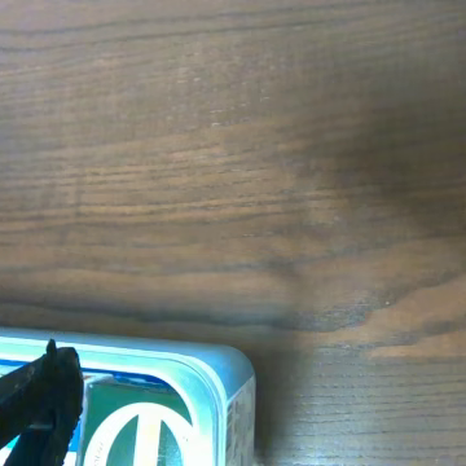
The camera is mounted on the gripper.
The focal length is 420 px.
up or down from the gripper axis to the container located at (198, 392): down
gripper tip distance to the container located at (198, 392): 0.083 m
